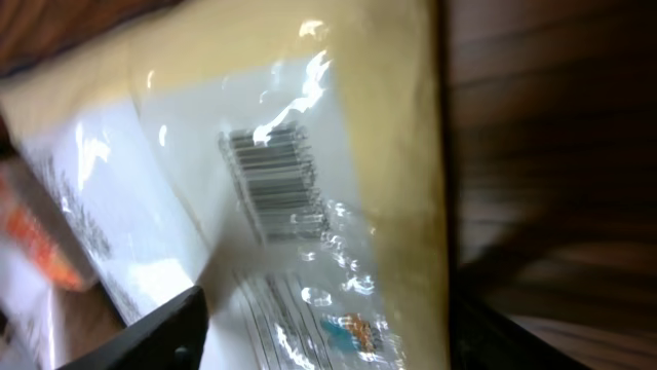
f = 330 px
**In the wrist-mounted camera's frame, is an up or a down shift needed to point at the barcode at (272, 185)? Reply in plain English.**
Up in the wrist-cam view.

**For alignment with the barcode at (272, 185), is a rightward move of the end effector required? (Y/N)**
N

